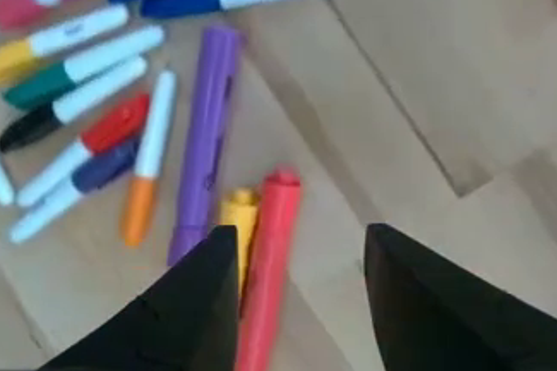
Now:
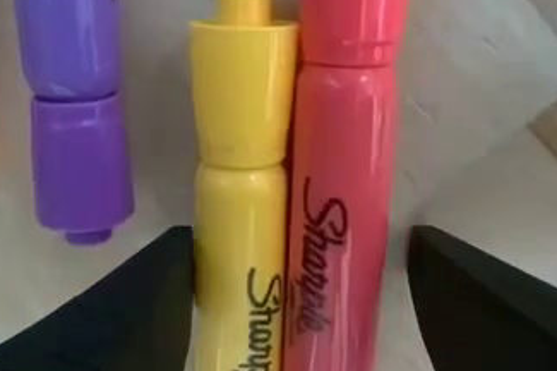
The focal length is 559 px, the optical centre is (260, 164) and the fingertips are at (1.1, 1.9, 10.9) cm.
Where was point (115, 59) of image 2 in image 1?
[209, 214]
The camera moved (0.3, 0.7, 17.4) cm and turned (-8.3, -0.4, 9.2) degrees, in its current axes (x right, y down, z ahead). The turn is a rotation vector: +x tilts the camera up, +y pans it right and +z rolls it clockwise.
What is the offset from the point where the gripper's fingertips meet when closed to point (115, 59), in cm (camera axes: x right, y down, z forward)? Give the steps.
In image 1: (209, 214)
Lens distortion: small
Without the rotation = (209, 214) rotated by (8.3, 0.4, -9.2) degrees = (215, 140)
Disparity in x = 215 - 115 = 100 px
Pixels from centre = 215 - 260 = -45 px
Depth = (focal length * move right - pixels from centre * move ahead) / disparity = (559 * 0.3 - (-45) * 17.4) / 100 = (167.7 - (-783)) / 100 = 950.7 / 100 = 9.5 cm
Right of the camera = (x - centre x) * depth / focal length = (115 - 260) * 9.5 / 559 = -2.5 cm
Down from the camera = (y - centre y) * depth / focal length = (59 - 164) * 9.5 / 559 = -1.8 cm
Offset = (right, down, depth) - fingertips = (-2.5, -1.8, 9.5) - (1.1, 1.9, 10.9) = (-3.6, -3.7, -1.4) cm
Would the fingertips close on that exact spot? no
